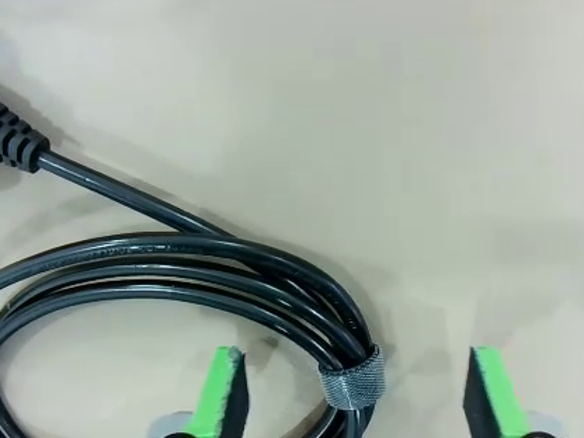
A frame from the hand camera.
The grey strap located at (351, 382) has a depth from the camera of 13.7 cm.
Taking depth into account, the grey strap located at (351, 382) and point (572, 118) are 10.5 cm apart.
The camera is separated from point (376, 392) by 14.1 cm.
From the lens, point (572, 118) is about 13.8 cm away.
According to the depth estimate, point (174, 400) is 16.3 cm from the camera.
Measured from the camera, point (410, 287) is 15.0 cm away.
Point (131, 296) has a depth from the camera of 14.9 cm.
